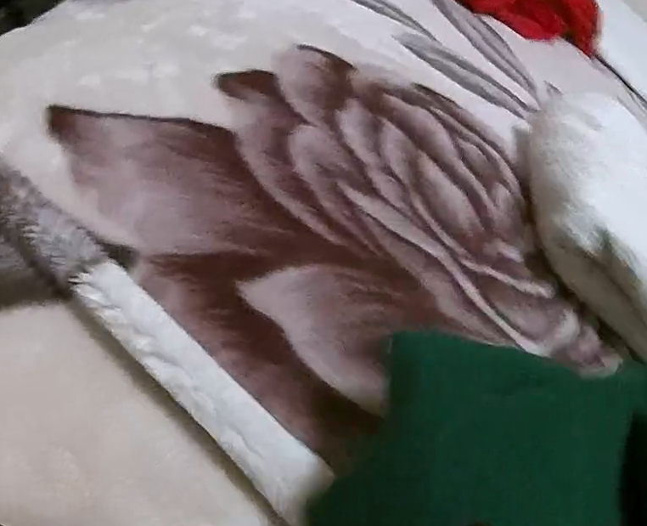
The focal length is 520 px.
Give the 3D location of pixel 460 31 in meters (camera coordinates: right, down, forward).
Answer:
(0.207, -0.341, 0.694)

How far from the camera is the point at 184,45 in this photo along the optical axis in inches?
16.30

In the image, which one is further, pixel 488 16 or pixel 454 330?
pixel 488 16

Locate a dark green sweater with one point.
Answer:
(528, 477)

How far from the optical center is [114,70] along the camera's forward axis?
367 millimetres

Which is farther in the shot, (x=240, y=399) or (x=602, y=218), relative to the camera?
(x=602, y=218)

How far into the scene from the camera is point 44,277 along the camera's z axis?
248 mm

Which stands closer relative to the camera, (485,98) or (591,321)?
(591,321)

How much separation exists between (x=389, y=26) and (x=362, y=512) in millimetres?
559

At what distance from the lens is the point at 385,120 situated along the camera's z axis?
457 mm

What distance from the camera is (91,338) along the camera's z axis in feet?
0.789

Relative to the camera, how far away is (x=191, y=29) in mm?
434

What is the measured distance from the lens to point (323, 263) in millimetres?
328

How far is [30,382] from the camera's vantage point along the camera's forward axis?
215 millimetres

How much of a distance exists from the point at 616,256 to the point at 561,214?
5.8 cm

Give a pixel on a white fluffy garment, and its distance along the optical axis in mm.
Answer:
(630, 205), 418 mm

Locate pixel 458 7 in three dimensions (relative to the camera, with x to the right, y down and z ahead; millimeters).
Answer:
(227, -416, 756)

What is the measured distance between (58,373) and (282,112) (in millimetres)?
265

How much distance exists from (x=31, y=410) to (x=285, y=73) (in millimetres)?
344
